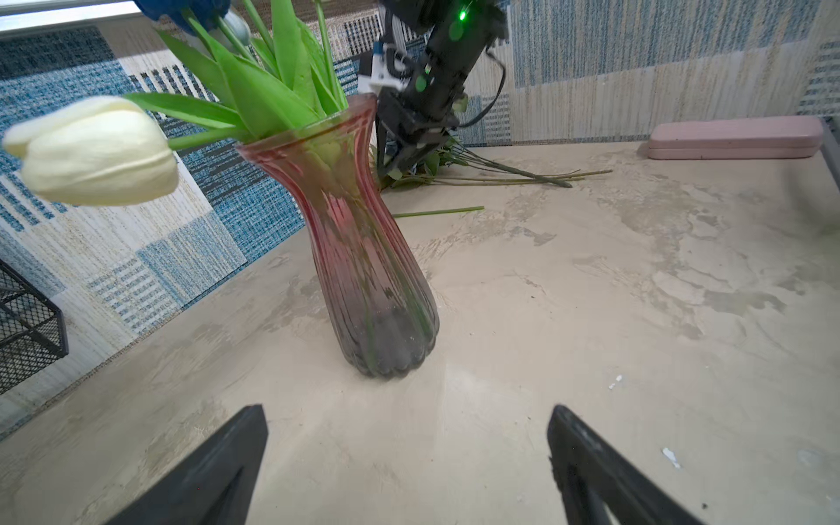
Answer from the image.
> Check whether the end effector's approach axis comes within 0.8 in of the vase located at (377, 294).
nope
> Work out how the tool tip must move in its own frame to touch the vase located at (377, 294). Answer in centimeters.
2 cm to the left; 5 cm down; 14 cm forward
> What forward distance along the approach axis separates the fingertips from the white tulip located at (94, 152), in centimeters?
roughly 4 cm
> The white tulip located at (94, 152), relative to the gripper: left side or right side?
left
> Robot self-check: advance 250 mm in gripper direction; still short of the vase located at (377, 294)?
nope
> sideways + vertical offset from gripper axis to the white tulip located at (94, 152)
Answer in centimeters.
10 cm to the left; 7 cm up
